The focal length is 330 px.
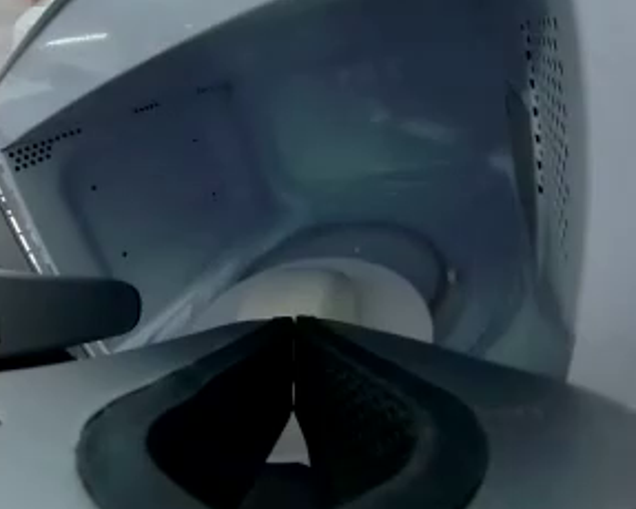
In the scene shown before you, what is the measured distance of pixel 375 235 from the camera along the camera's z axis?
29.8 centimetres

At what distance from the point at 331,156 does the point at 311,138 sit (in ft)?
0.10

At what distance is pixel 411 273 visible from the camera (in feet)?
0.81

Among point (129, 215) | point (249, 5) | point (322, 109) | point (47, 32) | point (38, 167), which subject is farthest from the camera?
point (322, 109)

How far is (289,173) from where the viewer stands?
39.9cm

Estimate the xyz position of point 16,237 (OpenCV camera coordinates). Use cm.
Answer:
(-20.4, 0.2, 18.2)

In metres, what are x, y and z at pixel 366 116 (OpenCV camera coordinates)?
(0.052, -0.139, 0.318)

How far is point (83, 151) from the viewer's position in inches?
8.34

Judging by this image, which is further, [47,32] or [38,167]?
[38,167]

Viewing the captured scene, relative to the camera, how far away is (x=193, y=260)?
0.33m

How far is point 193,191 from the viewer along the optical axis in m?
0.33

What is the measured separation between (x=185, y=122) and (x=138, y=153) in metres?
0.07

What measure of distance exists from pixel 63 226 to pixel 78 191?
0.099 ft

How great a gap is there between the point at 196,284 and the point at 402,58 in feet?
0.93

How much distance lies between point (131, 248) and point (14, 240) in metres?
0.10

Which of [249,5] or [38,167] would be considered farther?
[38,167]

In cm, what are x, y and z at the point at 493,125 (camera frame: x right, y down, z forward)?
(15.8, -10.6, 26.3)

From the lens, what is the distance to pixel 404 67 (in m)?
0.27

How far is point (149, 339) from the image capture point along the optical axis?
257 millimetres

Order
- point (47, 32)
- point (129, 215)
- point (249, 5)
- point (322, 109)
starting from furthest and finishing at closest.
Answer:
point (322, 109), point (129, 215), point (47, 32), point (249, 5)

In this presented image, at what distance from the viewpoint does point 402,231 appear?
0.29 metres

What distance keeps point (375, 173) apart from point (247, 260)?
16.4cm

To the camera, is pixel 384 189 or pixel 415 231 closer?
pixel 415 231
